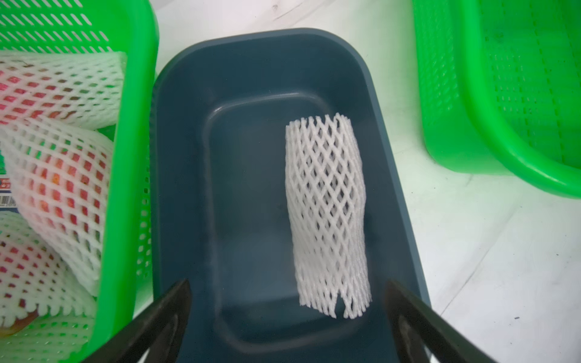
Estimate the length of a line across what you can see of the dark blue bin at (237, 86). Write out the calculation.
Physical span ~ 16.3 cm
Edge pixels: (151, 202), (402, 193)
Apparent span = sqrt((402 - 151)**2 + (202 - 193)**2) = 251 px
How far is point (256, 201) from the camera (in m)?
0.19
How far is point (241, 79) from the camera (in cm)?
18.5
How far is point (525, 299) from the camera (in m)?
0.18
